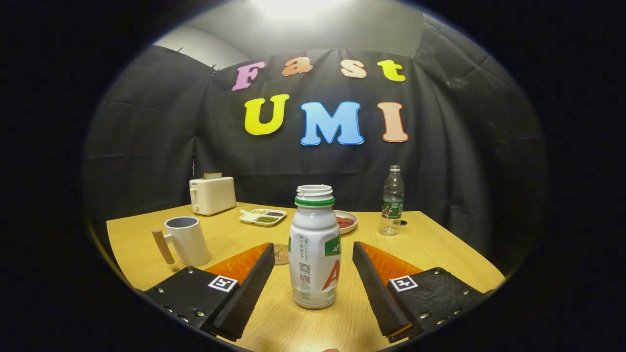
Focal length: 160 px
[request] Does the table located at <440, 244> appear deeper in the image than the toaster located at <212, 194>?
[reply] No.
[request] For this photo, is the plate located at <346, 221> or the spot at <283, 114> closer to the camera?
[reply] The plate located at <346, 221>.
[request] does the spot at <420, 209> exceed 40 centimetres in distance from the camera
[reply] Yes.
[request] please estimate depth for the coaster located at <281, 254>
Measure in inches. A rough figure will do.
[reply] 12 inches.
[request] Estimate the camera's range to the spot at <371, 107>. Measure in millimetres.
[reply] 806 millimetres.
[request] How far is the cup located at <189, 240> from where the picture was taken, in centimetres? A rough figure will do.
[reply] 21 centimetres.
